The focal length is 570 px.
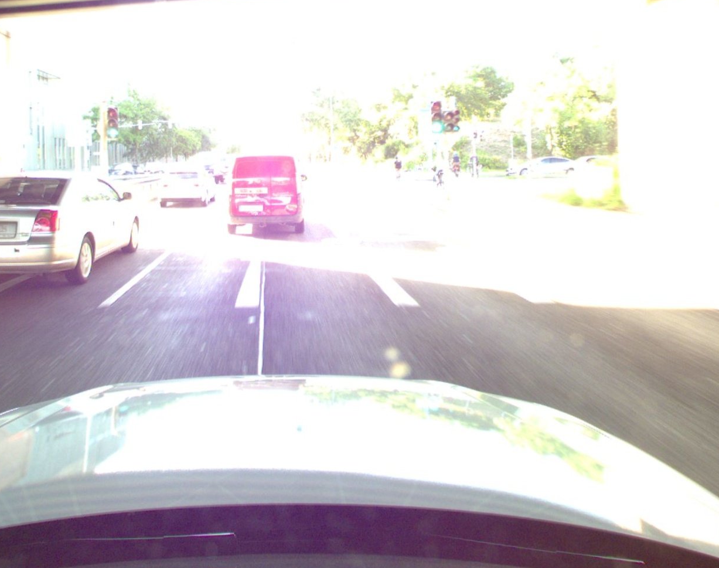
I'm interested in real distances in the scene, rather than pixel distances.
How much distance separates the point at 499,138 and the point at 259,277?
59760mm

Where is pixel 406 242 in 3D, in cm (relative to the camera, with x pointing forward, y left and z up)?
(1101, -80, 80)

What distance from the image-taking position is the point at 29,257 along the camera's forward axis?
5.87m

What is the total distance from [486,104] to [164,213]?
185 feet

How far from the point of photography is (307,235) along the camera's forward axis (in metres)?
12.1

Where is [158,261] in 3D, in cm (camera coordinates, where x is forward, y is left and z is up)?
(877, 322, 32)

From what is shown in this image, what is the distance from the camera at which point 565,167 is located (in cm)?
3991

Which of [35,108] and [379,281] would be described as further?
[35,108]

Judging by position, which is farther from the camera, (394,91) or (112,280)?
(394,91)

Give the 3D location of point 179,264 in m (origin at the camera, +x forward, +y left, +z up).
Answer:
(8.62, 2.82, 0.28)

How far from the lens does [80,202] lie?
702cm

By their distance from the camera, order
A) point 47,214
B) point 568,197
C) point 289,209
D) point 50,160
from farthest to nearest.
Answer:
point 50,160 > point 568,197 > point 289,209 > point 47,214

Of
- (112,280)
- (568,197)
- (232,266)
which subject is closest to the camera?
(112,280)

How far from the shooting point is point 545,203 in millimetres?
17300

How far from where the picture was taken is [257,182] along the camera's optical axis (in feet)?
38.1

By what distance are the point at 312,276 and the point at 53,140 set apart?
6496 cm

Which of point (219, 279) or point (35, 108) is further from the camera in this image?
point (35, 108)

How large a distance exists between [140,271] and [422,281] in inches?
154

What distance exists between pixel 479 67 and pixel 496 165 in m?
25.7

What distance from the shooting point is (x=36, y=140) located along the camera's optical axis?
55.8m

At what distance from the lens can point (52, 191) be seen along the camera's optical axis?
21.1 ft

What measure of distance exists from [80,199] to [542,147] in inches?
2349

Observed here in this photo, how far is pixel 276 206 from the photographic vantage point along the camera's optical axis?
11.7 m
